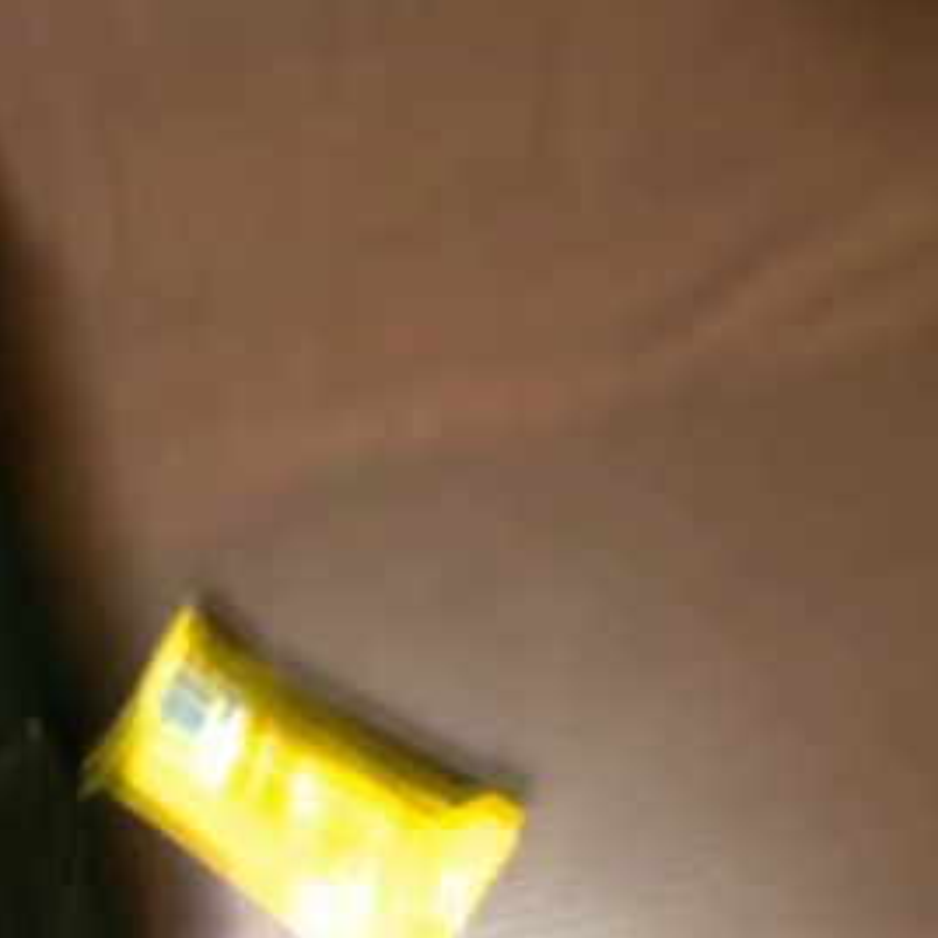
### Would a 4 centimeters slot accommodate the yellow packet at (365,845) widthwise? Return JSON.
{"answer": false}

### Check the length of the yellow packet at (365,845). In centimetres, please. Return JSON.
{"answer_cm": 11.6}

### Depth reading at the yellow packet at (365,845), in centimetres? Return JSON.
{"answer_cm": 32.1}

